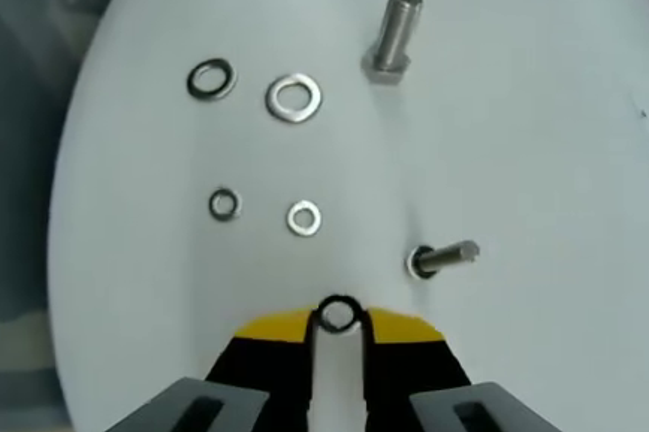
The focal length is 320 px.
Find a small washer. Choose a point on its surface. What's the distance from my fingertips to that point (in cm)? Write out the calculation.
Where the fingertips would meet: at (339, 315), depth: about 12.5 cm
Small washer: at (290, 115), depth: about 19.4 cm
Forward = object depth - fingertip depth = 19.4 - 12.5 = 6.9 cm
Right of the fingertips: about -2.8 cm
Down from the fingertips: about -9.6 cm
Total distance = sqrt(forward^2 + right^2 + down^2) = sqrt(6.9^2 + (-2.8)^2 + (-9.6)^2) = 12.1 cm
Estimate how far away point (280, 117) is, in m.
0.193
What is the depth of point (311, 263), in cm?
16.5
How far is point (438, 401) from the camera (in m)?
0.054
